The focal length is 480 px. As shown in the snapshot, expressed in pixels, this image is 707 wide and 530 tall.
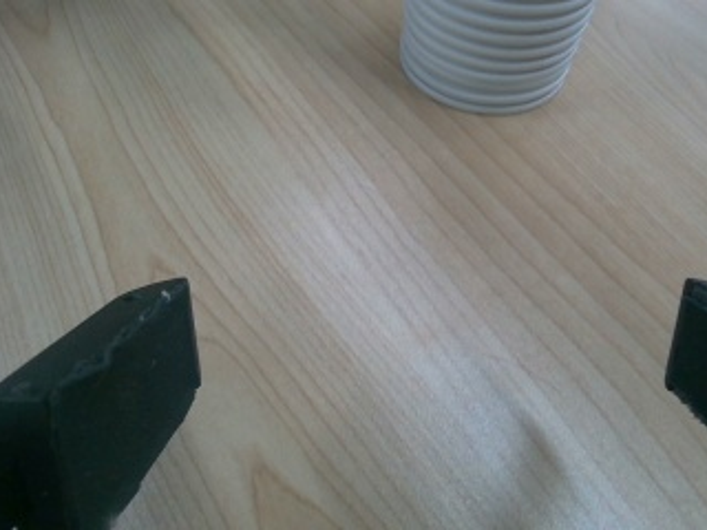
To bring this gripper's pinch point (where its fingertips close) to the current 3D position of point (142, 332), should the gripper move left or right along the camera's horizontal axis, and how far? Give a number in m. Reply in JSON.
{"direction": "left", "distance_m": 0.047}

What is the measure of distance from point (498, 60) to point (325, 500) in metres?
0.153

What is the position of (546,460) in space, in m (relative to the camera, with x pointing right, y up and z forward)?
(0.051, -0.051, 0.122)

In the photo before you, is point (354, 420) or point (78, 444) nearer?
point (78, 444)

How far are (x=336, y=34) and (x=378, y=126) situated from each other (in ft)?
0.206

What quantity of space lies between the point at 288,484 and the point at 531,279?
0.094 metres

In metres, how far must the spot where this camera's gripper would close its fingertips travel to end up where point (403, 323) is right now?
0.034

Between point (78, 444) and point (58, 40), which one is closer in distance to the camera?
point (78, 444)

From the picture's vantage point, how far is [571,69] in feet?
0.671

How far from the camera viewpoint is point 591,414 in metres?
0.128

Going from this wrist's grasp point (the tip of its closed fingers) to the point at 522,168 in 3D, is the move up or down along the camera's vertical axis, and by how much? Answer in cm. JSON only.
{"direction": "up", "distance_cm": 4.2}

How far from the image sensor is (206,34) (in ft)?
0.719

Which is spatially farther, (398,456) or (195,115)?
(195,115)

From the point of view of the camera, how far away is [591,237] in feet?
0.519

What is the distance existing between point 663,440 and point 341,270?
0.103 meters

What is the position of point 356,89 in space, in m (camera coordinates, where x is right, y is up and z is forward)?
(0.002, 0.073, 0.199)

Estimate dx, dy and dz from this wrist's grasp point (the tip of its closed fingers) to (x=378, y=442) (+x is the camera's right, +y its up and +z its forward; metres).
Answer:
(-0.010, -0.040, 0.015)

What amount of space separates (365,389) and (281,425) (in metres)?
0.024

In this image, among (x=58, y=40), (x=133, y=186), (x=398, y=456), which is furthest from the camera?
(x=58, y=40)

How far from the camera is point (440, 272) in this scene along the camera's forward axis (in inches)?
6.00

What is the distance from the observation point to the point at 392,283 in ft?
0.494

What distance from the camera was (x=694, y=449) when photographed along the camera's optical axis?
4.79 inches

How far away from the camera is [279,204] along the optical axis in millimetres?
168

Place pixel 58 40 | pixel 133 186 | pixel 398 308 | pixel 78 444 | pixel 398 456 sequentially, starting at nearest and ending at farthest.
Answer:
1. pixel 78 444
2. pixel 398 456
3. pixel 398 308
4. pixel 133 186
5. pixel 58 40

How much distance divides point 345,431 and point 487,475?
0.125 feet

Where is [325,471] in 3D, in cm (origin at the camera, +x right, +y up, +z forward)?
(-0.7, -5.3, 12.3)

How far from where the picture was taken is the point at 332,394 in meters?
0.133
